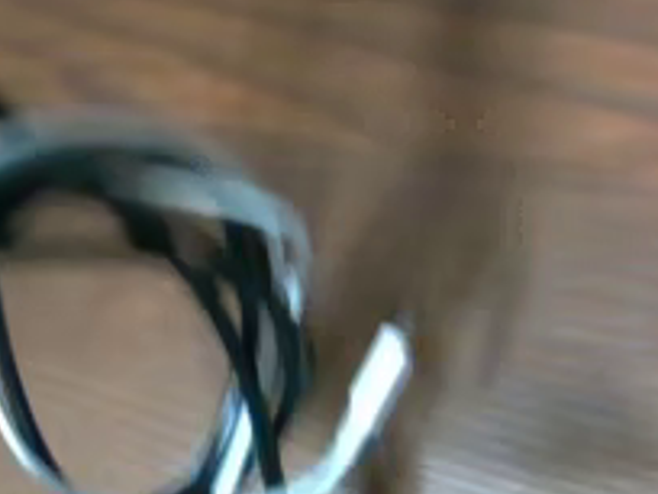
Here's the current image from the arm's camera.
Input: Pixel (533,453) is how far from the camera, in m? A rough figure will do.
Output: Roughly 0.25 meters from the viewpoint.
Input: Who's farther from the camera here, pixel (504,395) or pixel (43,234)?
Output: Pixel (43,234).
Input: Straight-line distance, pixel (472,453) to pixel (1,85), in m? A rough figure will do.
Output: They're about 0.18 meters apart.
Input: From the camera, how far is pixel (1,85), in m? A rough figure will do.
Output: Pixel (1,85) sits about 0.33 meters away.
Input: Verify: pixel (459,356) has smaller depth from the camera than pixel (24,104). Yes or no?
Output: Yes
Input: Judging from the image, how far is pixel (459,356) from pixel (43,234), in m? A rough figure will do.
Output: 0.13 meters
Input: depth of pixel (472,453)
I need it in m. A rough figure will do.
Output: 0.26 meters or so.
